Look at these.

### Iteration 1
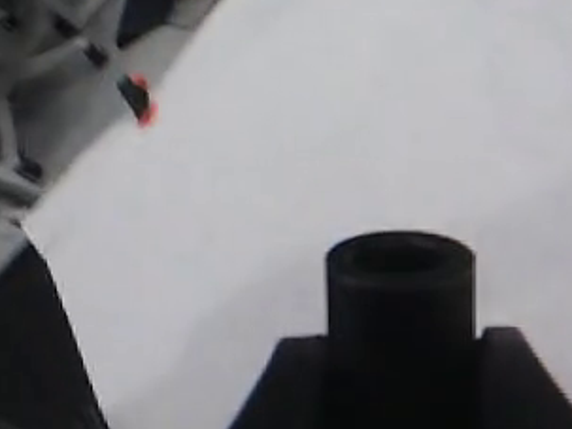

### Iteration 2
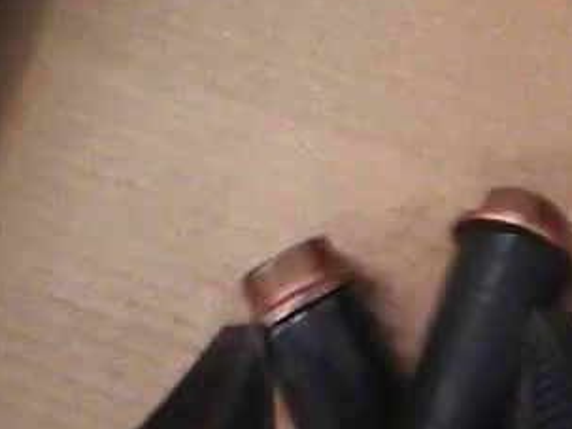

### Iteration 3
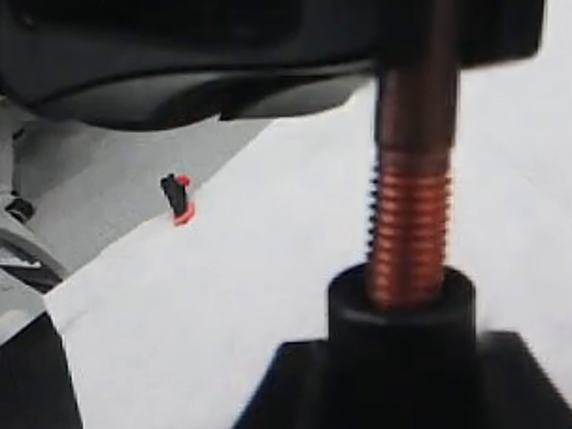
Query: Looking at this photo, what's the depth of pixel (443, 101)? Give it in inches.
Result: About 3.9 in
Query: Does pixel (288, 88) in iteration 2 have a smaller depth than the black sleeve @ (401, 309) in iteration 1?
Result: No
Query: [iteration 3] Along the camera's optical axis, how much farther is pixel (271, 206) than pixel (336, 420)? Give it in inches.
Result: About 21.7 in
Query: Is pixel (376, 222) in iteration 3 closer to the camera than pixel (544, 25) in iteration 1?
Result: Yes
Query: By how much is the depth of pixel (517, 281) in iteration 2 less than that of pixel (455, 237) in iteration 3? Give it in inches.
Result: 14.9 in
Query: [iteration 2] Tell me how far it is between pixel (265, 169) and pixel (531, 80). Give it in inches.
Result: About 1.9 in
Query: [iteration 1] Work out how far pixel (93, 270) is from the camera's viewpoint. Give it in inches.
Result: About 22.5 in
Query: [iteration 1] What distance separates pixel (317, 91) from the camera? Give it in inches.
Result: About 20.3 in
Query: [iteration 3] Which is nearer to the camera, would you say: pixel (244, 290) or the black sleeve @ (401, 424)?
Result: The black sleeve @ (401, 424)
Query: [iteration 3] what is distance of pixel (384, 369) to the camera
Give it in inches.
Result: About 4.0 in
